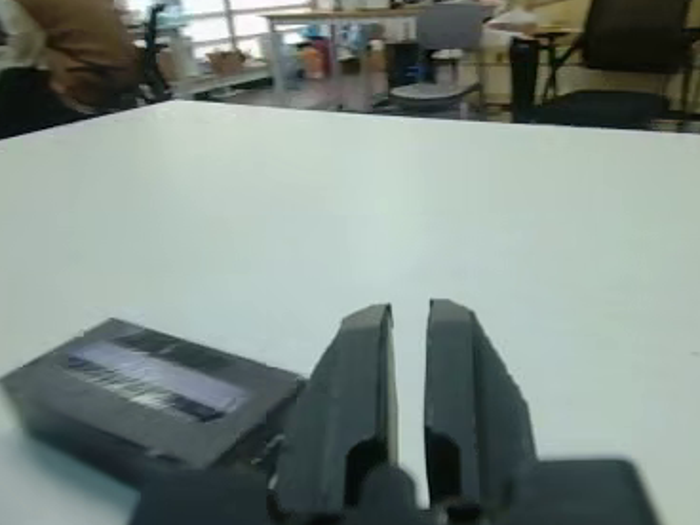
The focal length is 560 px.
**Question:** Find the distance between the spot at x=556, y=52 and the camera. No need to be exact.
**Answer:** Around 265 centimetres.

**Question:** camera to the spot at x=40, y=177 distance pls
No need to be exact.
**Answer:** Around 67 centimetres.

**Question:** Tell me the distance from the viewpoint to the spot at x=603, y=272. No need to be exact.
**Answer:** Around 33 centimetres.

**Question:** Say the depth of the spot at x=651, y=122. No need to be exact.
**Answer:** Around 225 centimetres.

**Question:** what depth is the spot at x=301, y=305 at
No need to be exact.
**Answer:** Around 32 centimetres.

